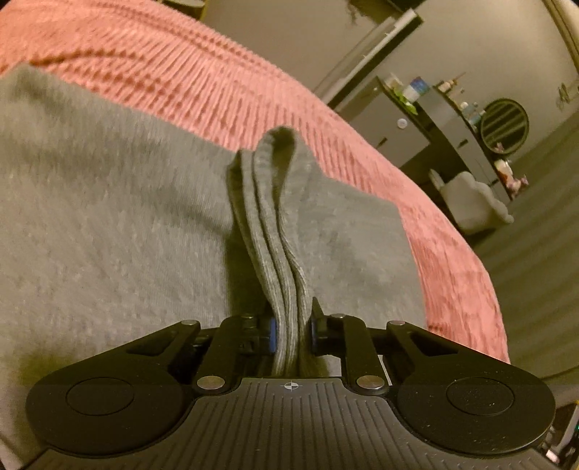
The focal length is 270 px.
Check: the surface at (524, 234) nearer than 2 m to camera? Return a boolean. true
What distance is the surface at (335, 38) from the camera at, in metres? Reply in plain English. Depth: 1.33 m.
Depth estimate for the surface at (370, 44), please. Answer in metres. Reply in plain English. It's about 1.25 m away.
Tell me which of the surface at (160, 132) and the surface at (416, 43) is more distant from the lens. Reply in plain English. the surface at (416, 43)
